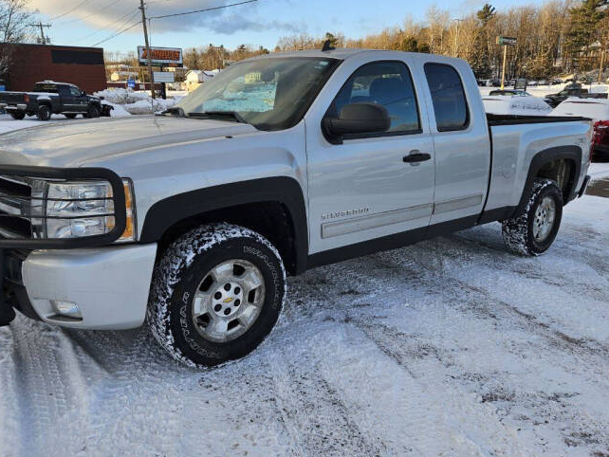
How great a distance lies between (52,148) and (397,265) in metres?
3.14

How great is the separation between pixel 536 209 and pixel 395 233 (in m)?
2.01

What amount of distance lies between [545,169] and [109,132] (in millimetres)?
4468

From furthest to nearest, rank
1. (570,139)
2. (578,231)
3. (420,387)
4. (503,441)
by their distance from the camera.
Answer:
(578,231)
(570,139)
(420,387)
(503,441)

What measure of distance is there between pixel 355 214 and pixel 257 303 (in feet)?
2.96

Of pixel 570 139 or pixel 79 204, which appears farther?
pixel 570 139

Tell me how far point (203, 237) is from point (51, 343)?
1.29 metres

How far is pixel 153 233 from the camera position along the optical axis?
8.24ft

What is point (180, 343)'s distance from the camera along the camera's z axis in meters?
2.72

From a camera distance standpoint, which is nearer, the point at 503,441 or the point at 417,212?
the point at 503,441

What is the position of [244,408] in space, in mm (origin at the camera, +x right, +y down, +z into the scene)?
(-309, 920, 2586)

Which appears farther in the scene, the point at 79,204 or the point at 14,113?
the point at 14,113

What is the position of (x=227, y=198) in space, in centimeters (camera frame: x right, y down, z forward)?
(-43, -17, 275)

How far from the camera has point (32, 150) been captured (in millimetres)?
2659

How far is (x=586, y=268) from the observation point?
15.6 ft

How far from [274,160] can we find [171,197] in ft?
2.19

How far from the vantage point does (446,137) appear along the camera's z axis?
3854 millimetres

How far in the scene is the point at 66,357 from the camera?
9.80ft

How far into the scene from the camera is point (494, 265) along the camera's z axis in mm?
4810

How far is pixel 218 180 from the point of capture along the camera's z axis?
2694 millimetres

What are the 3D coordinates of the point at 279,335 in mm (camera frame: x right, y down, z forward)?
(-168, 712, 3352)

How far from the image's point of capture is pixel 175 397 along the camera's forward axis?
265cm

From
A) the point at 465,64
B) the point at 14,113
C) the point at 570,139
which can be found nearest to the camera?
the point at 465,64
